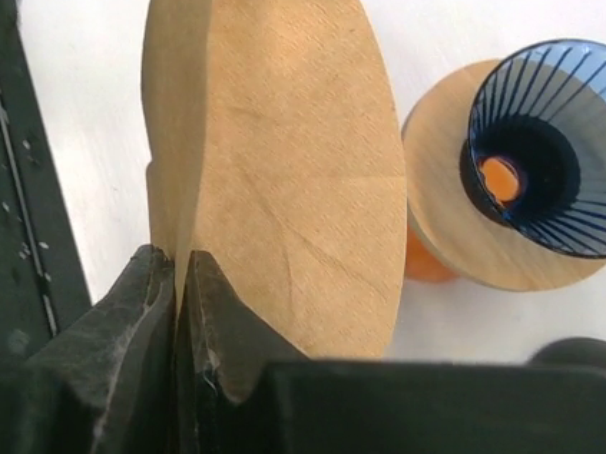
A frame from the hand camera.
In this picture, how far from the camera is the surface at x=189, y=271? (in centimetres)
Seen from the camera, the surface at x=189, y=271 lies at a depth of 11.8 centimetres.
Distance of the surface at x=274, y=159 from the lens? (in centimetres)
In this image, the depth of the surface at x=274, y=159 is roughly 13.5 centimetres.
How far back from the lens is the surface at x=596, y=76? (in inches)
Seen from the camera, the surface at x=596, y=76 lies at a depth of 11.8 inches.
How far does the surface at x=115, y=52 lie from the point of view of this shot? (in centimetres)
Measured from the camera, the surface at x=115, y=52 is 44.8 centimetres away.
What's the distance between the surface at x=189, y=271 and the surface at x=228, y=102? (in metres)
Going straight from the surface at x=189, y=271 to the surface at x=228, y=102 covers 0.037 metres.
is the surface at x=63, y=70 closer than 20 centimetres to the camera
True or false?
false
